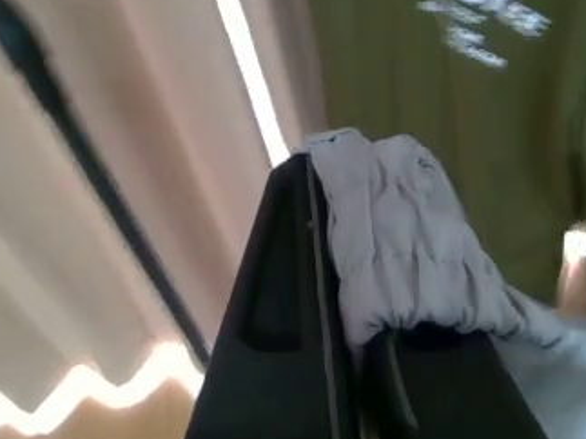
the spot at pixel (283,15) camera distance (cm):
59.7
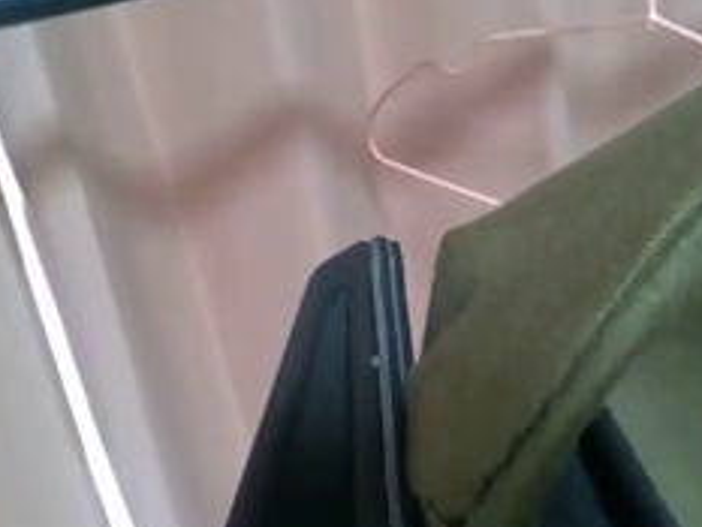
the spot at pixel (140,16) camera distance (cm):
62.1
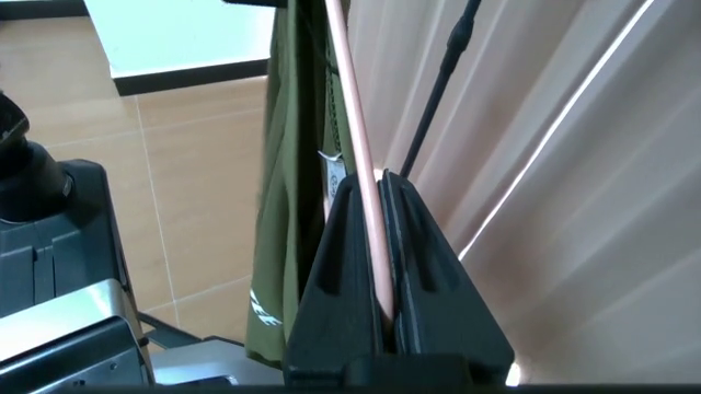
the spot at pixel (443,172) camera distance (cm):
92.0
